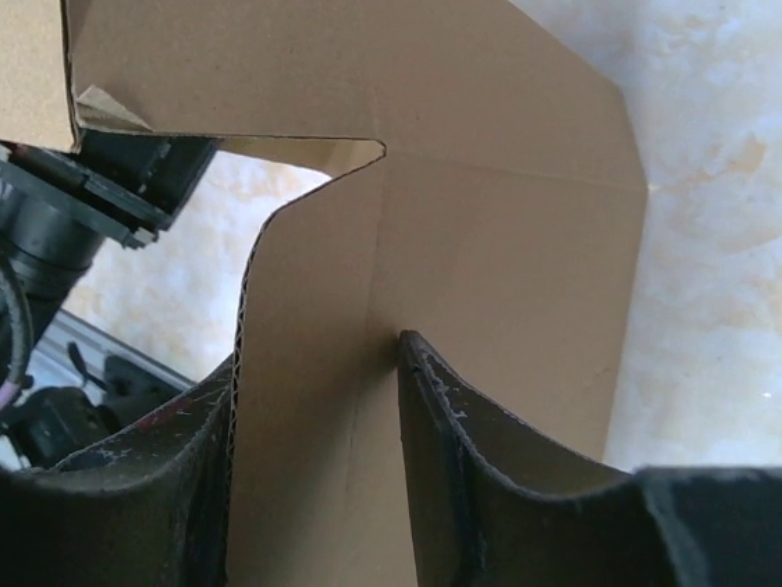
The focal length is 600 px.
left/right distance from the fingertips to the box seen at <298, 36>
Answer in a sentence.
Answer: To line the gripper up with the box seen at <298, 36>, it needs to move 0.3 in to the left.
Looking down the gripper's axis, how far ahead of the tips is the box seen at <298, 36>? Answer in a sentence.
Answer: Looking down the gripper's axis, the fingertips are behind the box seen at <298, 36> by 1.3 in.
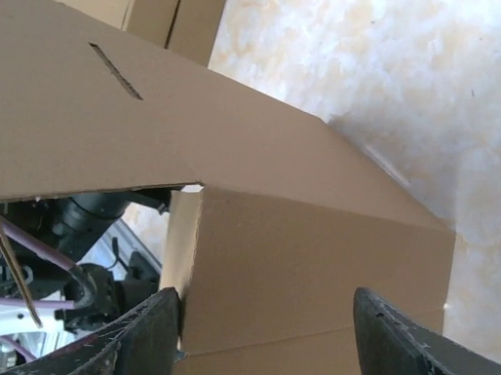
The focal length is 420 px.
left/right distance from the fingertips to the box seen at <88, 112>
Answer in a sentence.
Answer: To line the gripper up with the box seen at <88, 112>, it needs to move 2.4 in to the left.
Looking down the gripper's axis, how far ahead of the tips is the box seen at <88, 112>? Answer in a sentence.
Answer: Looking down the gripper's axis, the fingertips are behind the box seen at <88, 112> by 1.7 in.
